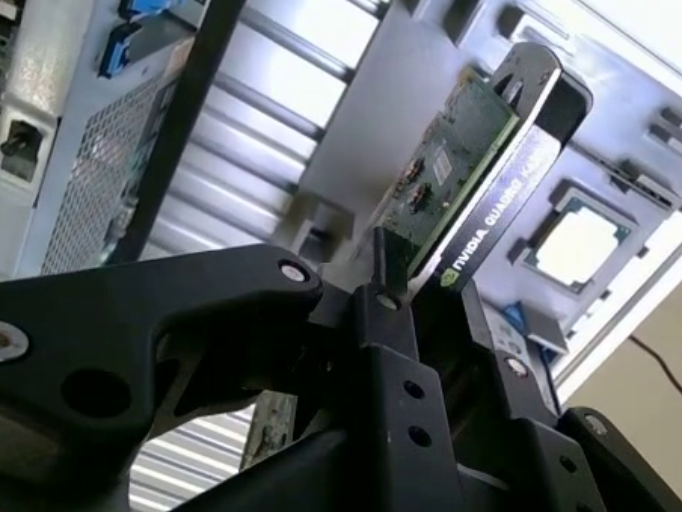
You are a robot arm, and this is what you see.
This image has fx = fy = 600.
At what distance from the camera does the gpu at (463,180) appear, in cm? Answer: 12.7 centimetres
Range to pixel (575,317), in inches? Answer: 16.1 inches
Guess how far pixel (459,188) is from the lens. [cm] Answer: 12.8 centimetres
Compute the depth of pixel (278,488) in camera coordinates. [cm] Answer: 7.1 centimetres
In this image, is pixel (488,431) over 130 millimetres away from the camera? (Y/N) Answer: N
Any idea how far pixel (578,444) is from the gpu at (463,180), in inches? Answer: 2.3 inches
